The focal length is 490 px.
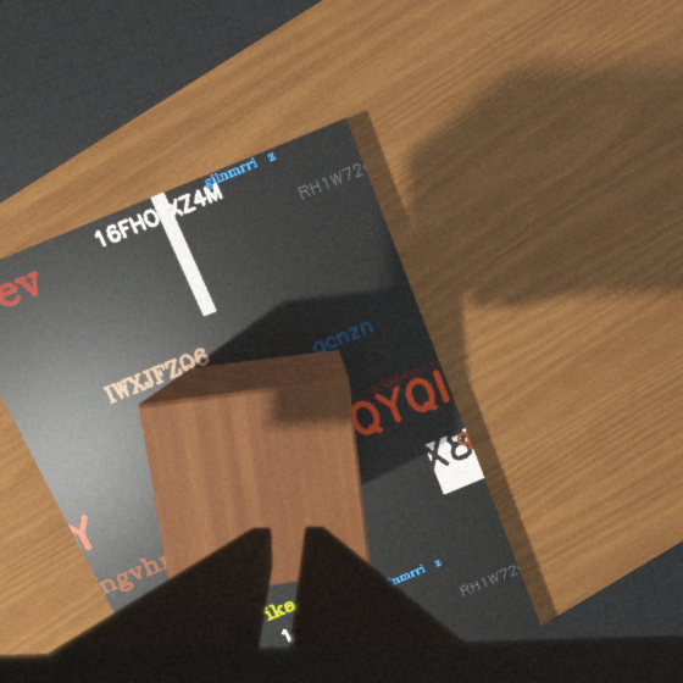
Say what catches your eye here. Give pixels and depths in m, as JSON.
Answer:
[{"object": "block", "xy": [255, 457], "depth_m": 0.140}, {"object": "book", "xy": [243, 298], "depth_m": 0.194}]

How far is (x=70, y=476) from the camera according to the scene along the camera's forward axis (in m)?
0.20

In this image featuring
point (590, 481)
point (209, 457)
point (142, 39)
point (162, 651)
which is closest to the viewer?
point (162, 651)

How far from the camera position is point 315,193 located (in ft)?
0.62

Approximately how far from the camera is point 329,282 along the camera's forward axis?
0.639 feet

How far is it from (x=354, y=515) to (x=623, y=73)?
21.0 cm

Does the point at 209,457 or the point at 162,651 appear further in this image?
the point at 209,457

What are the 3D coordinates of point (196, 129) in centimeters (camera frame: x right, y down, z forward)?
(-5.9, -8.6, 19.9)

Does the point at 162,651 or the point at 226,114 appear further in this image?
the point at 226,114

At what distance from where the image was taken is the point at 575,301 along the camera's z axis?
216 mm

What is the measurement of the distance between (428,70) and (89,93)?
13.8 centimetres

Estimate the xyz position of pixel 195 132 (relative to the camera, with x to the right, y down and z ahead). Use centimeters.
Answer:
(-5.9, -8.5, 19.9)

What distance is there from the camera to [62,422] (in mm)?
196

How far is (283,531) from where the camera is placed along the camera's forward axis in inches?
5.65

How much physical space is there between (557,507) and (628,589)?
5.8 cm

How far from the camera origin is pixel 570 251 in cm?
21.3

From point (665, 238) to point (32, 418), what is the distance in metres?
0.28

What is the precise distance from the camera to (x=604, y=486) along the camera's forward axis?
0.23 m
